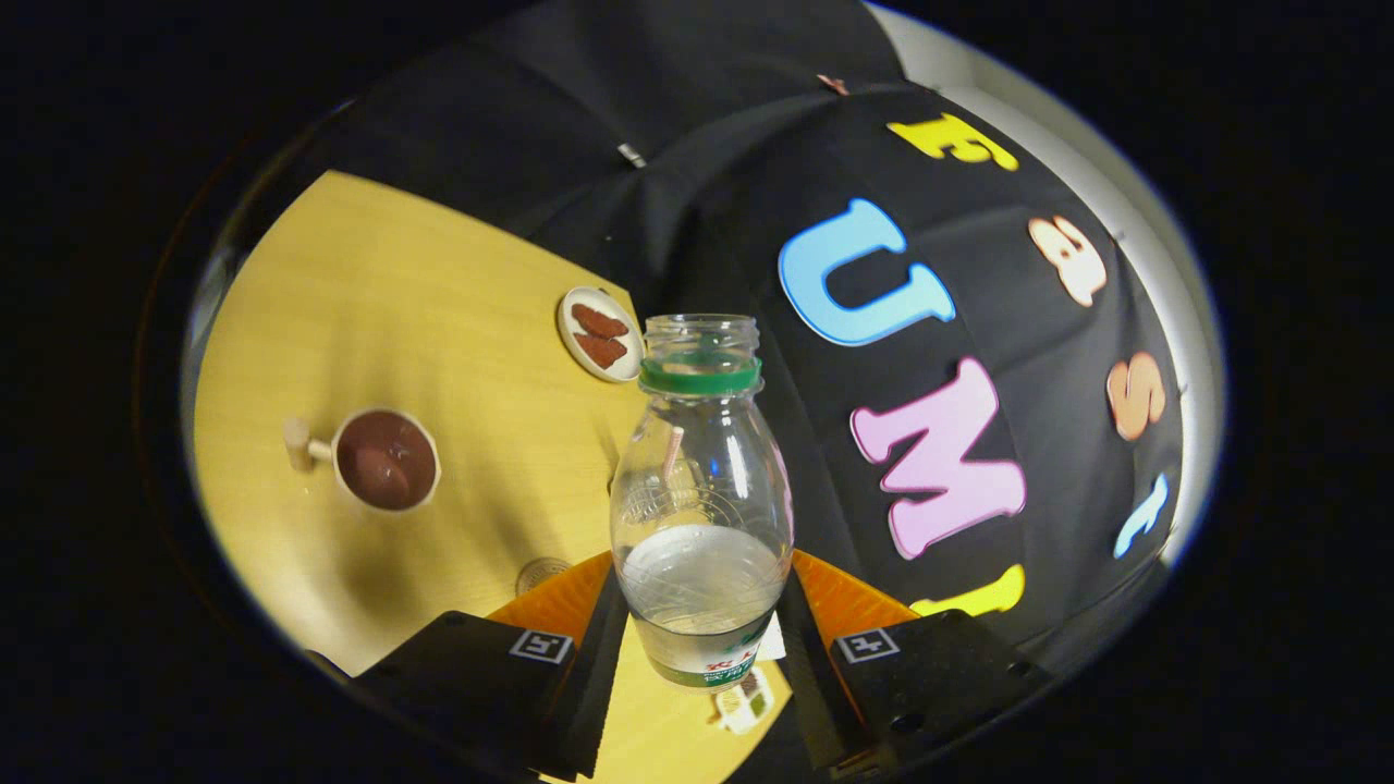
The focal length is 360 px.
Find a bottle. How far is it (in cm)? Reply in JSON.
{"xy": [699, 488], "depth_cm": 9.3}
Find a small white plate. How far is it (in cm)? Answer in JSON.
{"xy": [592, 297], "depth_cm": 64.9}
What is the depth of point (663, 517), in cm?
9.5
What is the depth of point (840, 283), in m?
0.605
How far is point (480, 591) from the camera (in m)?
0.242
